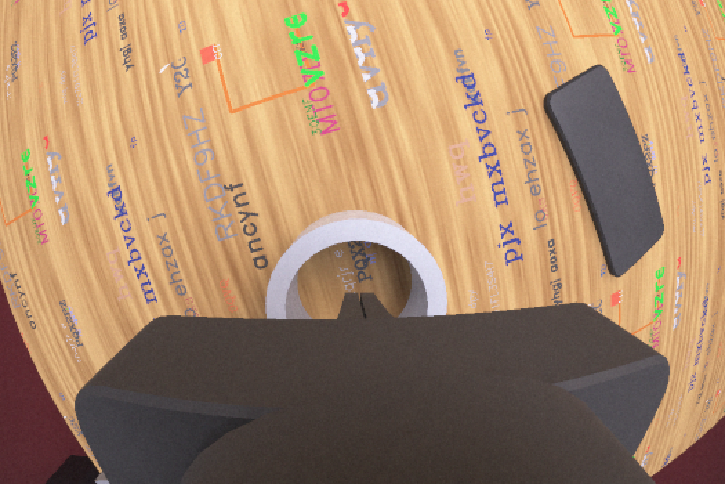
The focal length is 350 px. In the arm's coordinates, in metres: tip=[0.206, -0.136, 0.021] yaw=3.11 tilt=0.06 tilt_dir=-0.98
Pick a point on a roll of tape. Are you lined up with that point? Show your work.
Roll of tape: at (356, 231)
Going straight down, the gripper lands at: (354, 255)
Gap right in the picture ≈ 0.000 m
Gap up in the picture ≈ 0.023 m
Picture right, in the arm's axes = (cos(yaw), sin(yaw)) = (cos(3.11), sin(3.11)) = (-1.000, 0.032)
Picture up, in the arm's axes = (-sin(yaw), cos(yaw)) = (-0.032, -1.000)
Move = gap right × picture right + gap up × picture up = 0.000 × (-1.000, 0.032) + 0.023 × (-0.032, -1.000) = (-0.001, -0.023) m
Target = tip + move = (0.206, -0.136) + (-0.001, -0.023) = (0.205, -0.159) m
Length of the move = √((-0.001)² + (-0.023)²) = 0.023 m
Lined up (within 0.02 m)? 0.023 ≥ 0.02, so no
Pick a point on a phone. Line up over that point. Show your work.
Phone: at (606, 165)
Going straight down, the gripper lands at: (354, 255)
Gap right in the picture ≈ 0.190 m
Gap up in the picture ≈ 0.064 m
Picture right, in the arm's axes = (cos(yaw), sin(yaw)) = (cos(3.11), sin(3.11)) = (-1.000, 0.032)
Picture up, in the arm's axes = (-sin(yaw), cos(yaw)) = (-0.032, -1.000)
Move = gap right × picture right + gap up × picture up = 0.190 × (-1.000, 0.032) + 0.064 × (-0.032, -1.000) = (-0.192, -0.058) m
Target = tip + move = (0.206, -0.136) + (-0.192, -0.058) = (0.014, -0.194) m
Length of the move = √((-0.192)² + (-0.058)²) = 0.201 m
Lined up before moving (within 0.02 m)? 0.201 ≥ 0.02, so no
